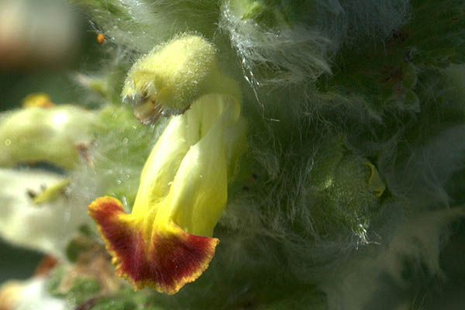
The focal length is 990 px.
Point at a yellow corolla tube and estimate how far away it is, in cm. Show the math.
Location: (177, 196)
Edge pixels: (135, 287), (230, 80)
Apparent size = sqrt((230 - 135)**2 + (287 - 80)**2) = 228 px
Actual size ~ 1.7 cm
Distance from the camera = focal length * actual size / apparent size = 990 * 1.7 / 228 = 7.4 cm
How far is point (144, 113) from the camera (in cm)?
7.3
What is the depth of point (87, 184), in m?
0.090
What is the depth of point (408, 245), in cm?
8.5
